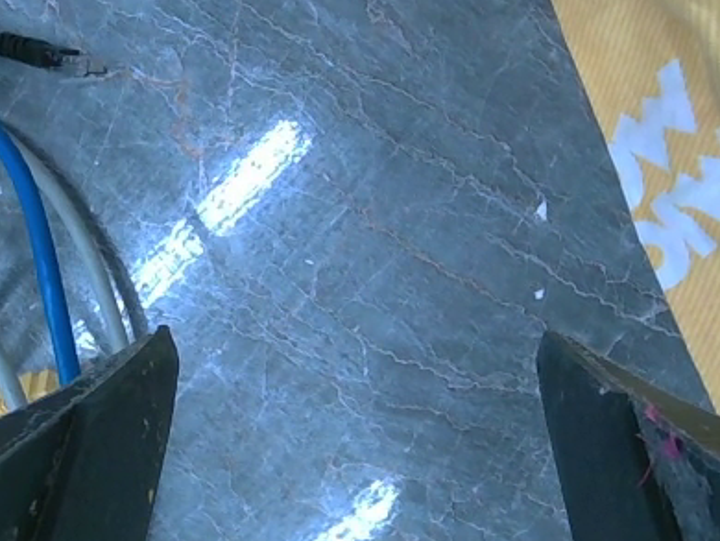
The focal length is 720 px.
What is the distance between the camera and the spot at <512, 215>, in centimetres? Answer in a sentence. The z-distance from the camera to the spot at <512, 215> is 25.3 centimetres.
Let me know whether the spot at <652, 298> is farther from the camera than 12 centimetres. Yes
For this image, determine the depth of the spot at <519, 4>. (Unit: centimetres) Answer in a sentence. From where the picture was taken, the spot at <519, 4> is about 25.1 centimetres away.
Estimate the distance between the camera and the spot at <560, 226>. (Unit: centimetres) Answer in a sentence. The photo places the spot at <560, 226> at a depth of 25.1 centimetres.
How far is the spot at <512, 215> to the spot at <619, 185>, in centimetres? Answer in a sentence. The spot at <619, 185> lies at a distance from the spot at <512, 215> of about 3.8 centimetres.
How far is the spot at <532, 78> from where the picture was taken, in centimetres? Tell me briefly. The camera depth at the spot at <532, 78> is 25.1 centimetres.
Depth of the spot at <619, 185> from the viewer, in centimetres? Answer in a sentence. The camera is separated from the spot at <619, 185> by 24.8 centimetres.
